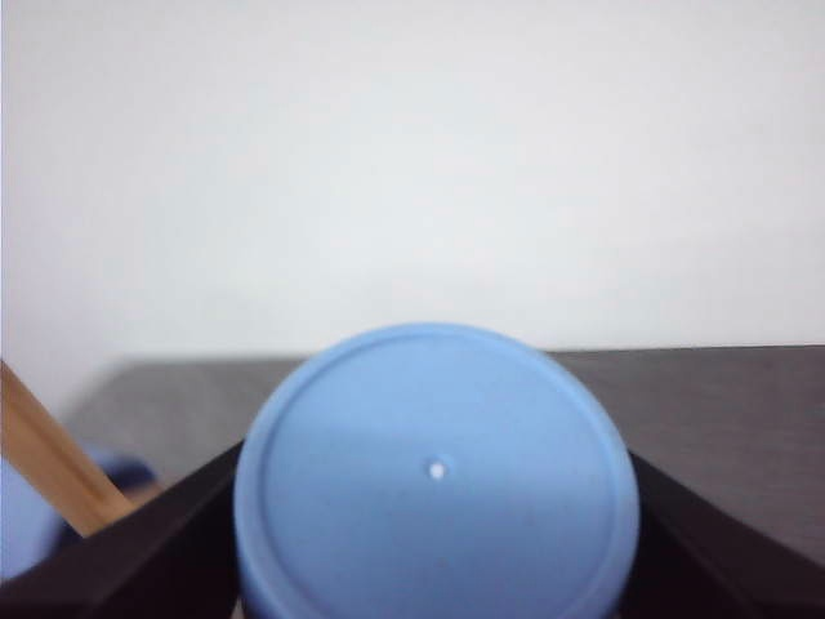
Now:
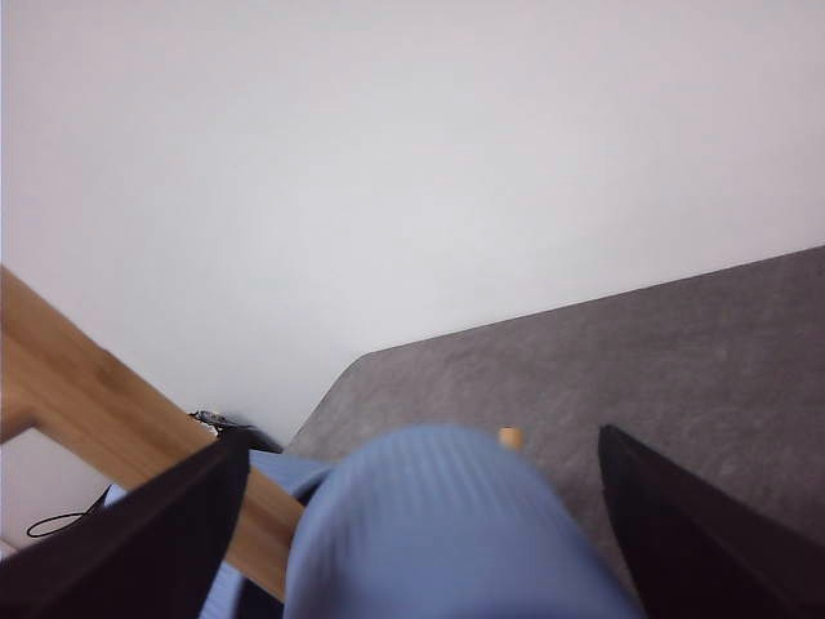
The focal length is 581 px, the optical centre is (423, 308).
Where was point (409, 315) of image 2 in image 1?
[194, 324]
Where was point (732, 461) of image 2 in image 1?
hidden
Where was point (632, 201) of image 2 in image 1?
[390, 283]
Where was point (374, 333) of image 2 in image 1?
[155, 332]
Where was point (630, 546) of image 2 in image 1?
on the gripper
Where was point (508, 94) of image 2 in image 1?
[318, 182]
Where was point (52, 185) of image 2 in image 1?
out of view
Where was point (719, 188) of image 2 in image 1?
[446, 292]
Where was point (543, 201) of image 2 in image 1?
[328, 265]
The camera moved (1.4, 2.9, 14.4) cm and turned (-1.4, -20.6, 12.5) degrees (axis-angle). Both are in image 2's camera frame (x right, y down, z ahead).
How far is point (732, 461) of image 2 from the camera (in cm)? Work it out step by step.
Match in image 1: hidden, so can't triangulate
Depth ≈ 36.0 cm
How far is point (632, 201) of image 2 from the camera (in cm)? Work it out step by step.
Match in image 1: (390, 283)
Lens distortion: small
Without the rotation = (390, 283) rotated by (1.4, 20.6, -12.5) degrees = (596, 252)
Shift in y = 252 - 201 = 51 px
Pixels from centre = 252 - 308 = -56 px
Depth = (focal length × move down - pixels from centre × move ahead) / shift = (581 × 2.9 - (-56) × 14.4) / 51 = (1684.9 - (-806.4)) / 51 = 2491.3 / 51 = 48.8 cm
